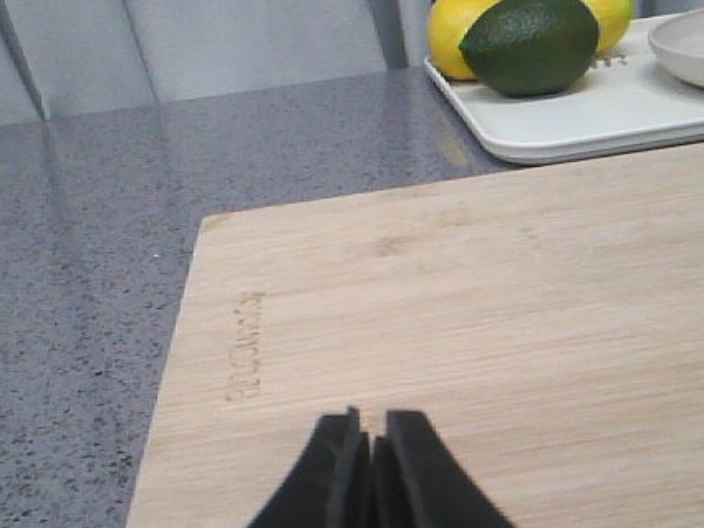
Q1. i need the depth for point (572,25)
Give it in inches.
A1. ~19.6 inches

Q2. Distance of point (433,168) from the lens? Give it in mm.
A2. ~442 millimeters

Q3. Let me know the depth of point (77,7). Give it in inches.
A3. ~24.4 inches

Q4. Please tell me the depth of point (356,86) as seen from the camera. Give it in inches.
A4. ~24.9 inches

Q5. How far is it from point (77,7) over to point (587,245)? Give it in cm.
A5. ~47.3 centimeters

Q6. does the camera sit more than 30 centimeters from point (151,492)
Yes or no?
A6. no

